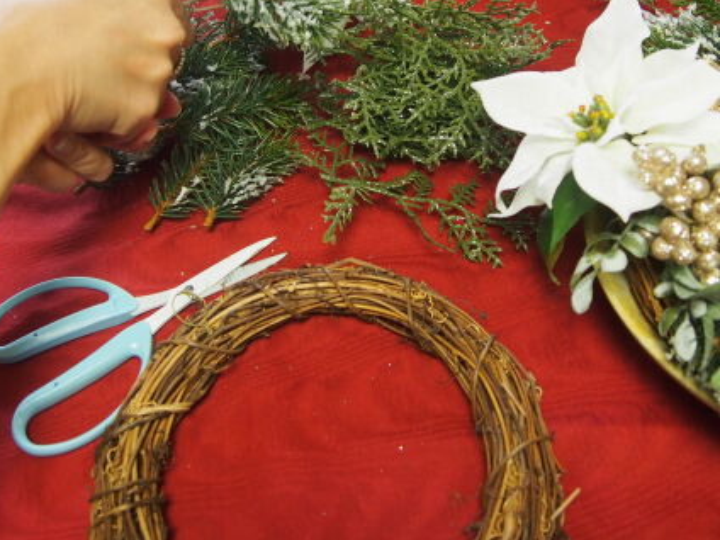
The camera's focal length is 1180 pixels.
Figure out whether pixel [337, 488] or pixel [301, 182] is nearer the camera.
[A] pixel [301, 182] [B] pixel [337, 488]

B

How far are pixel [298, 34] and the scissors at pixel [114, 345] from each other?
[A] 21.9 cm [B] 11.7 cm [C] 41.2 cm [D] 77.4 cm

A

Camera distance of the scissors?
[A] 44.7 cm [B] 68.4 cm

B

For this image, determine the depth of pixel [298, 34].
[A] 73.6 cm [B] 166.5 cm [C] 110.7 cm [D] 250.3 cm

A

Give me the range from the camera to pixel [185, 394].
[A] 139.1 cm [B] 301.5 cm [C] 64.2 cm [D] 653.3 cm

C

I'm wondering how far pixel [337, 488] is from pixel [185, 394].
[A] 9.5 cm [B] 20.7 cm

A

